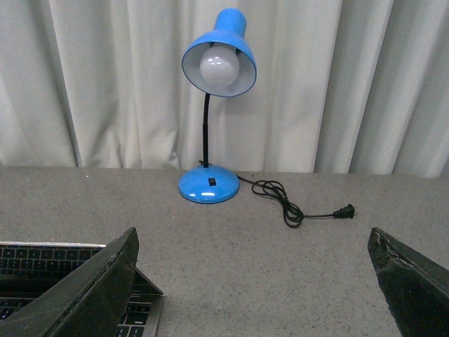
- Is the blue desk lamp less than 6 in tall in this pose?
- No
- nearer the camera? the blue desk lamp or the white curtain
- The blue desk lamp
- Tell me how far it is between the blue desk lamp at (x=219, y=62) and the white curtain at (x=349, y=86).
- Roughly 14 in
